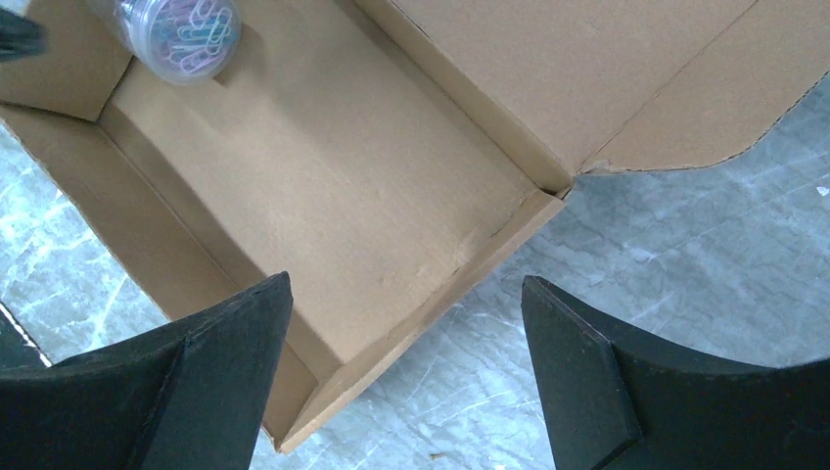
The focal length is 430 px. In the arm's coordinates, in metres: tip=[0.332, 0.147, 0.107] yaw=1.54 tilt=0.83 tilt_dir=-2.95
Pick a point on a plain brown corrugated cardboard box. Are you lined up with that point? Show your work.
Plain brown corrugated cardboard box: at (309, 166)
Going straight down, the gripper lands at: (452, 255)
Gap right in the picture: about -0.087 m
Gap up in the picture: about 0.052 m
Picture right, in the arm's axes = (cos(yaw), sin(yaw)) = (cos(1.54), sin(1.54)) = (0.031, 1.000)
Picture up, in the arm's axes = (-sin(yaw), cos(yaw)) = (-1.000, 0.031)
Move = gap right * picture right + gap up * picture up = -0.087 * (0.031, 1.000) + 0.052 * (-1.000, 0.031) = (-0.055, -0.085) m
Goal = tip + move = (0.332, 0.147) + (-0.055, -0.085) = (0.277, 0.062) m
Distance to move = sqrt((-0.055)^2 + (-0.085)^2) = 0.101 m
Lined up (within 0.02 m)? 0.101 >= 0.02, so no
